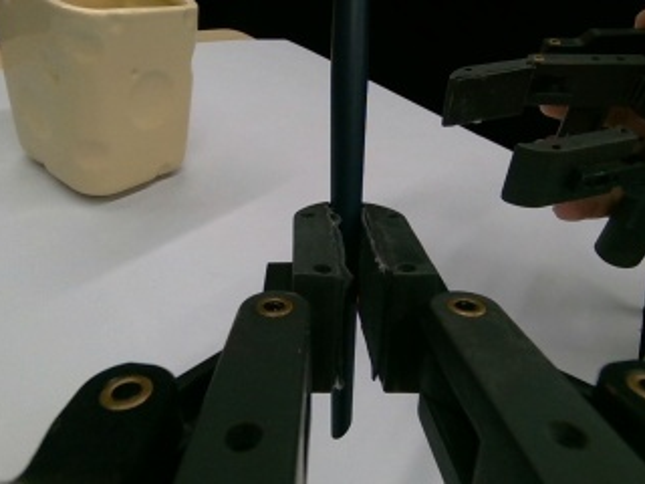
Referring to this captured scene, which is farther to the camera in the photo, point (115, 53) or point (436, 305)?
point (115, 53)

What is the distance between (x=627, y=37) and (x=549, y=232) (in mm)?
206

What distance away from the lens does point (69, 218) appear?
246mm

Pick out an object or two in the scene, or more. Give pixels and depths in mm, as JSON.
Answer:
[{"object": "pencil", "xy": [347, 111], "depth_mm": 87}]

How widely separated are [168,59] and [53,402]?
178 millimetres

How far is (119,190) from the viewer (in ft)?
0.87

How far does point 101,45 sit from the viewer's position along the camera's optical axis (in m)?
0.20

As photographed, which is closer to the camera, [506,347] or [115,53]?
[506,347]

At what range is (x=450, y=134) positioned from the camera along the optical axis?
49.4cm

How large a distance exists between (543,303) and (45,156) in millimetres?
330

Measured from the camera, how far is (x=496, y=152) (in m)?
0.49

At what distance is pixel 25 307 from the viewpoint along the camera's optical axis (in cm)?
19.8

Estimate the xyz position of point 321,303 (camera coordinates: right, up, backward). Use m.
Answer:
(0.000, -0.011, -0.080)

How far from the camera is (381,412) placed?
0.670ft

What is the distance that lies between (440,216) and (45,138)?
0.904ft

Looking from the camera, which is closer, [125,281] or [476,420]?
[476,420]

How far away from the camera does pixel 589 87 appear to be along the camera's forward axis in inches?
7.67

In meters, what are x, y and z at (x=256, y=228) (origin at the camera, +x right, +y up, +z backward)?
(-0.042, 0.008, -0.282)
